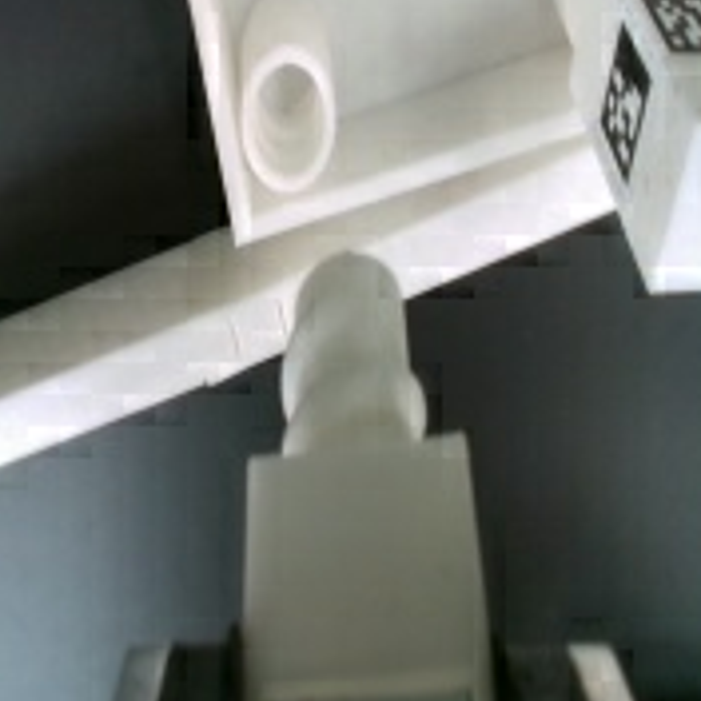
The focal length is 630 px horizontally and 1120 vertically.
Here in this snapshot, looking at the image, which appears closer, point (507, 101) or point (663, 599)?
point (507, 101)

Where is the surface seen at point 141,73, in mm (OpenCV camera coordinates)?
(-78, -58, 233)

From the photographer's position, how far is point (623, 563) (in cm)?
39.8

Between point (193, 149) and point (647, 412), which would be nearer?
point (193, 149)

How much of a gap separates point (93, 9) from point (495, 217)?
0.153 metres

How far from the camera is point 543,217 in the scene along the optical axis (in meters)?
0.242

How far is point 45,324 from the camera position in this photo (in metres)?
0.259

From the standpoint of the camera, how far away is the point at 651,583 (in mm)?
410

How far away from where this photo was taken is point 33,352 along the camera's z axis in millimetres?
254

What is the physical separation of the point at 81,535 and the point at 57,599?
0.037 metres

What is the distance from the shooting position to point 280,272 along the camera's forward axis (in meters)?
0.243

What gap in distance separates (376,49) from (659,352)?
18.3 centimetres

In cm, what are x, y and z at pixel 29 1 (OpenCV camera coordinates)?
(-11.3, -6.9, 21.8)

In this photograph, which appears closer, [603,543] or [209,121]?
[209,121]

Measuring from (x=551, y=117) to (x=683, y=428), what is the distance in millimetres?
181

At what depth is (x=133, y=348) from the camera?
9.63 inches

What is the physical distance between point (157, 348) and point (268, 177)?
0.209 ft

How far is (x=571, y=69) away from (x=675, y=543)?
24.5 cm

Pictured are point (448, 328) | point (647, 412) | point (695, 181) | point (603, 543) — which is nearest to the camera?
point (695, 181)

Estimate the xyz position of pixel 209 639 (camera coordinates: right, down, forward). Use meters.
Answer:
(-0.086, 0.099, 0.380)

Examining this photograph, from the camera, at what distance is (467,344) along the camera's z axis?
0.309 metres

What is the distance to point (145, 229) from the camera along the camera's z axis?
259 mm

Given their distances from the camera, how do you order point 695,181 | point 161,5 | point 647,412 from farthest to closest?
point 647,412, point 161,5, point 695,181
